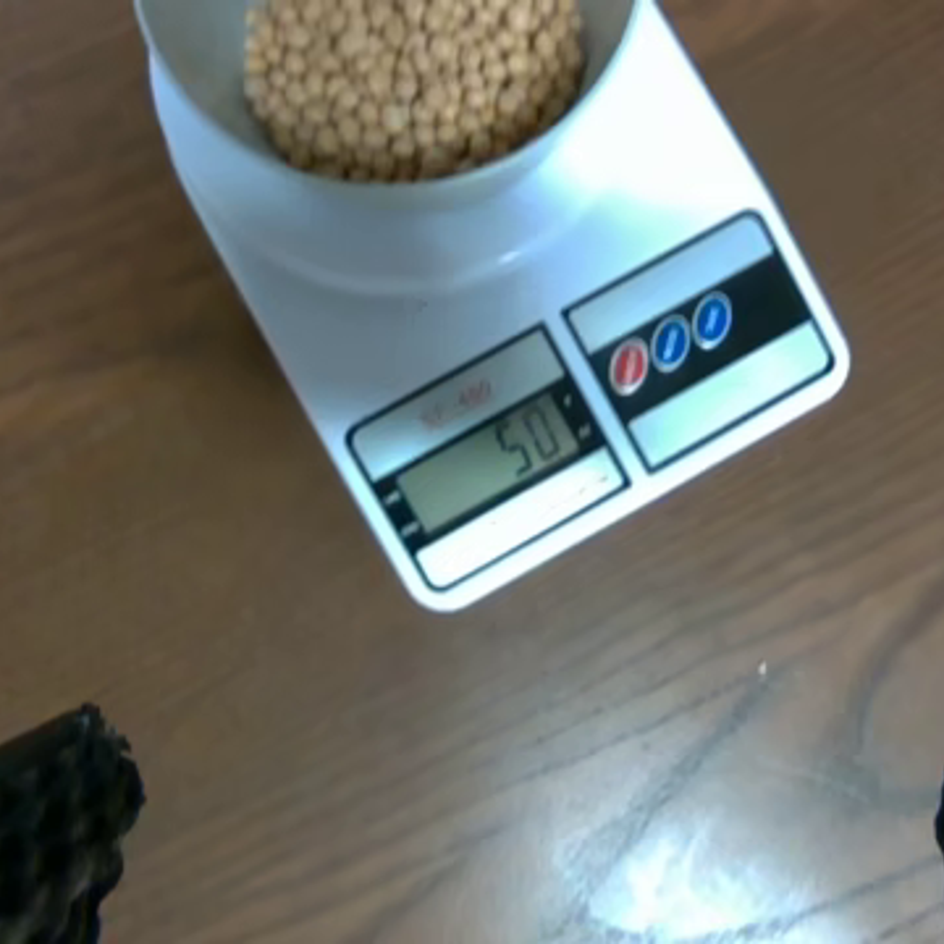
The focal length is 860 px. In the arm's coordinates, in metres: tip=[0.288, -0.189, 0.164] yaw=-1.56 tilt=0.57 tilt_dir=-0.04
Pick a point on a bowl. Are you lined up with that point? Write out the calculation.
Bowl: pixel (386, 161)
Where the gripper would land: (522, 642)
Error right in the image ≈ -0.038 m
Error up in the image ≈ 0.126 m
Image right, in the arm's axes = (cos(yaw), sin(yaw)) = (cos(-1.56), sin(-1.56)) = (0.011, -1.000)
Image up, in the arm's axes = (-sin(yaw), cos(yaw)) = (1.000, 0.011)
Move = error right × image right + error up × image up = -0.038 × (0.011, -1.000) + 0.126 × (1.000, 0.011) = (0.126, 0.039) m
New position = tip + move = (0.288, -0.189) + (0.126, 0.039) = (0.414, -0.150) m
Length of the move = √(0.126² + 0.039²) = 0.132 m
Lined up (within 0.02 m)? 0.132 ≥ 0.02, so no
